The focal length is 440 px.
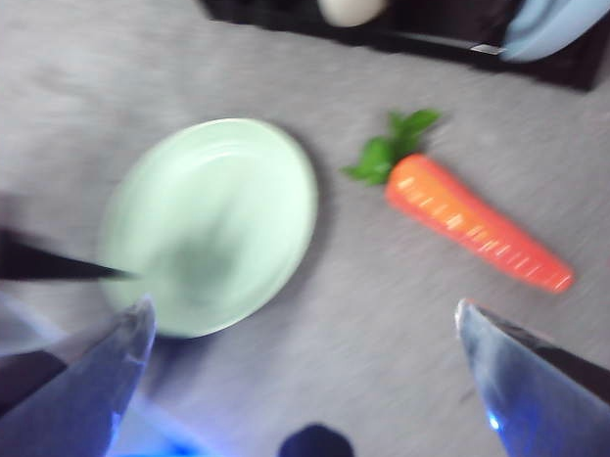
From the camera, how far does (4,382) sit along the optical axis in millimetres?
83

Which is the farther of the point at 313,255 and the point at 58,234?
the point at 58,234

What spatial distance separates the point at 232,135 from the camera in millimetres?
427

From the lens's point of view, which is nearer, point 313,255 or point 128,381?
point 128,381

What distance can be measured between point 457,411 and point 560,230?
0.474ft

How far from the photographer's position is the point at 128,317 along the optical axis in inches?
4.51

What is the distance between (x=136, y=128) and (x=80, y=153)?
72 mm

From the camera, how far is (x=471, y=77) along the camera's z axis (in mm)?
373

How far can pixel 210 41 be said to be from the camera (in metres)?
0.493

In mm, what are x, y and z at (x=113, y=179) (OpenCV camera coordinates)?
(-200, -51, 464)

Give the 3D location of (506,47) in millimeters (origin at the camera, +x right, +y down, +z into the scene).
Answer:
(154, -138, 336)

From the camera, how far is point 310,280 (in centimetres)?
35.7

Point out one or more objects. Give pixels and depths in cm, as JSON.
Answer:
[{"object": "plate", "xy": [213, 223], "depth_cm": 40.4}, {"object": "carrot", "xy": [473, 223], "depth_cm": 30.6}]

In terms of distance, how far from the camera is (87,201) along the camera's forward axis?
46.4 centimetres

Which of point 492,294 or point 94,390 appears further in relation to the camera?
point 492,294

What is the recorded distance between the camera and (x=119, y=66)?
0.526m

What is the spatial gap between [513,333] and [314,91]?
0.354 meters

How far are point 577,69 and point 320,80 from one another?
21.3 cm
